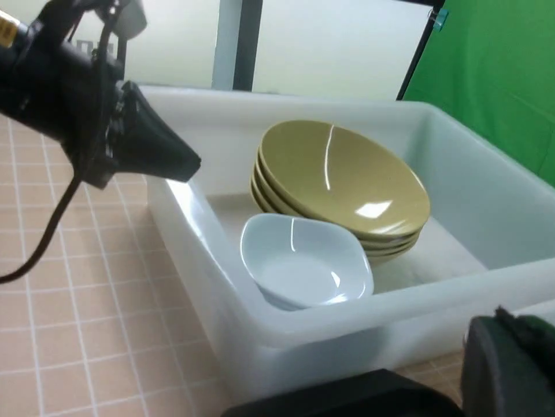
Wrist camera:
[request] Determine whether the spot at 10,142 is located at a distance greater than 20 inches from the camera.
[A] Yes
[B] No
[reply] A
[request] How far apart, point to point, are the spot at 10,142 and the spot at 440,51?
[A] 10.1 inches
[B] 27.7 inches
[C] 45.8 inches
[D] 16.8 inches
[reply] B
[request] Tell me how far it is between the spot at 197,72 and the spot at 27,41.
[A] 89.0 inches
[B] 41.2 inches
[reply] B
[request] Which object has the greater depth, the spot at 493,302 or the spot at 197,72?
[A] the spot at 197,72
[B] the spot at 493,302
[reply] A
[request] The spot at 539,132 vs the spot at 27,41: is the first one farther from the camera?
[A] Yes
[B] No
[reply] A
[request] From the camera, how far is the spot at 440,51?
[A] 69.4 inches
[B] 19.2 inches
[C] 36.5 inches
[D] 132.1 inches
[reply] C
